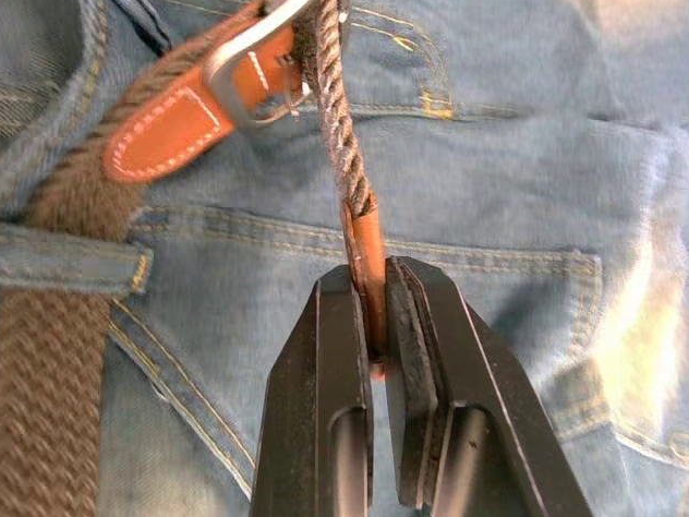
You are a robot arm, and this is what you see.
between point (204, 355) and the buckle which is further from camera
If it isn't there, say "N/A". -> point (204, 355)
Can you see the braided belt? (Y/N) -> Y
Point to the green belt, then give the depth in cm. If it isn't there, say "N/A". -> N/A
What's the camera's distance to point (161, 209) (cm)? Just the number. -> 14.1
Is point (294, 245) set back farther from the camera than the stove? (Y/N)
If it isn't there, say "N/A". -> N/A
